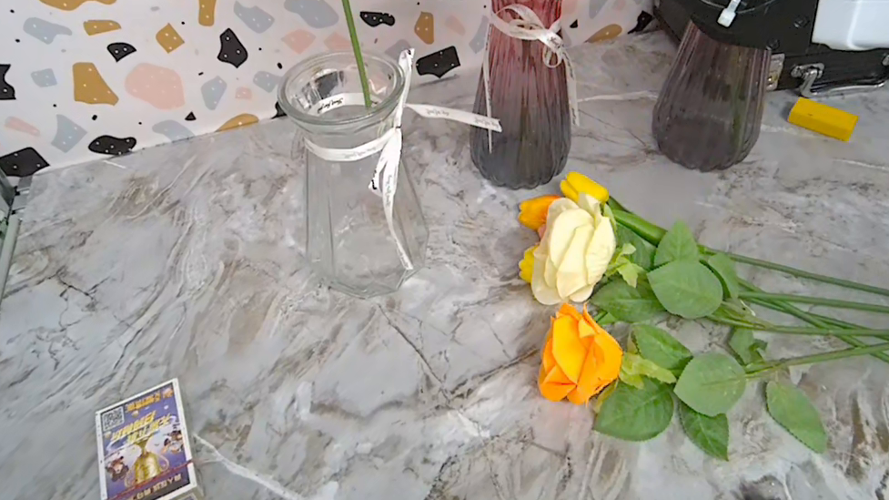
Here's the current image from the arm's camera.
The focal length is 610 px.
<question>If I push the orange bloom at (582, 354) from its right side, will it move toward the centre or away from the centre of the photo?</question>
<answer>toward the centre</answer>
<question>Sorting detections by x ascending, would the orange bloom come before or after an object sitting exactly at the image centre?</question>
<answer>after</answer>
